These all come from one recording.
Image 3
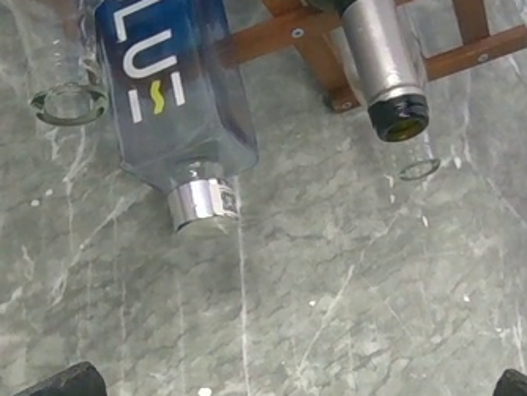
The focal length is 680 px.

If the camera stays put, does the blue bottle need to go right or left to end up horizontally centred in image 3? Right.
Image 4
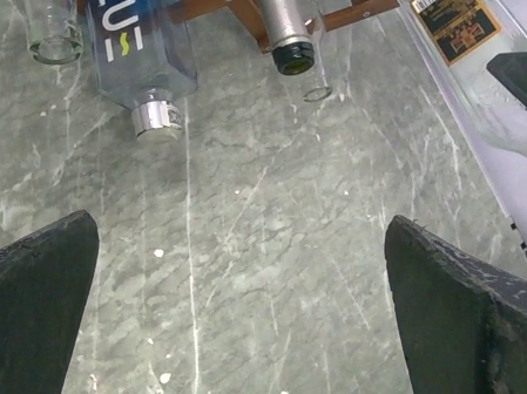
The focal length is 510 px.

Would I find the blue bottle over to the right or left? Left.
